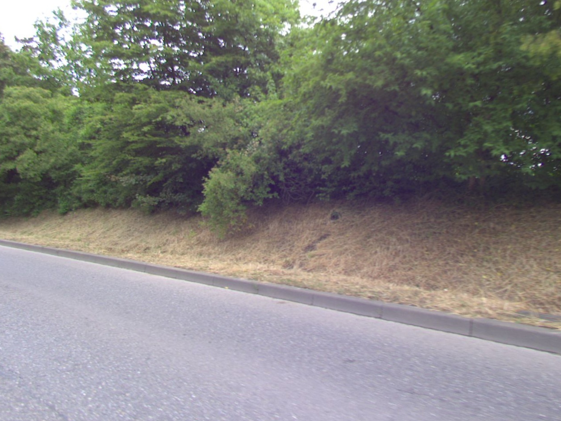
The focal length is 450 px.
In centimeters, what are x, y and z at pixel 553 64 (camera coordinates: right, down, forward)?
(322, -167, 510)

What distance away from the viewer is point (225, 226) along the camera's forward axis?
974 centimetres

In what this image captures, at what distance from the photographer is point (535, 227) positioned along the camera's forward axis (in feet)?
21.5

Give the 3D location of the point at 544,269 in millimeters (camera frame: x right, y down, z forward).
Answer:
(3438, 743, 5767)

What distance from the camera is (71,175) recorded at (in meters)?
18.0

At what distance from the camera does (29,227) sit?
60.5 ft

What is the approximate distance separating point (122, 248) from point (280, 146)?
5.52 m

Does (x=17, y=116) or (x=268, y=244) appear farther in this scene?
(x=17, y=116)

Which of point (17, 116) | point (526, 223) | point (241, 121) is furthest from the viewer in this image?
point (17, 116)

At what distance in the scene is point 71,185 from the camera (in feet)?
59.8

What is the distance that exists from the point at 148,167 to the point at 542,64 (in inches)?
371

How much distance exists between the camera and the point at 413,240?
742cm

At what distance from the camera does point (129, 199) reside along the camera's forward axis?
1491 centimetres

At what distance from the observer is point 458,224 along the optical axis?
288 inches

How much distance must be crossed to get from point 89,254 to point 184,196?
2898 mm

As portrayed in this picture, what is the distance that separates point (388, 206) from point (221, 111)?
4.12m

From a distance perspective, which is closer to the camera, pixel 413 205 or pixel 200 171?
pixel 413 205

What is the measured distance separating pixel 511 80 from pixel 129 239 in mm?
10362

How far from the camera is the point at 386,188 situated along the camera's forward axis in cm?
919

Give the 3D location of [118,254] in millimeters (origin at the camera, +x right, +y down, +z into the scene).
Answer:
(-3860, 1015, 10831)

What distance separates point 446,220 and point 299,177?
3518 millimetres

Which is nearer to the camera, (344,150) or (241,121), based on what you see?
(344,150)

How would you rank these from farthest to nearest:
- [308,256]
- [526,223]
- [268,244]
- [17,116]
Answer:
[17,116], [268,244], [308,256], [526,223]
